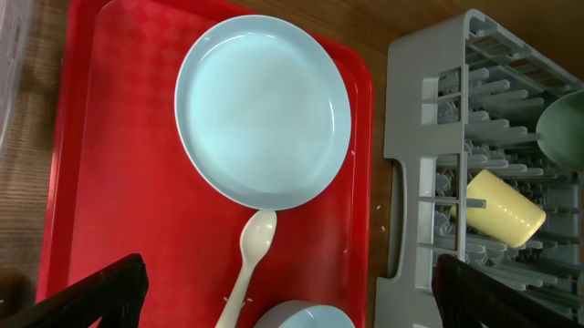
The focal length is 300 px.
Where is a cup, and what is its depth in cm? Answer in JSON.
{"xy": [512, 218], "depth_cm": 34.1}
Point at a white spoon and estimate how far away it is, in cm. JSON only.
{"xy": [258, 231], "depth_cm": 27.9}
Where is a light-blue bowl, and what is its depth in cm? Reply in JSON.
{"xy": [262, 109], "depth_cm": 29.5}
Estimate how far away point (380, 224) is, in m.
0.379
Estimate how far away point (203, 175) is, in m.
0.243
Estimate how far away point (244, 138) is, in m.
0.284
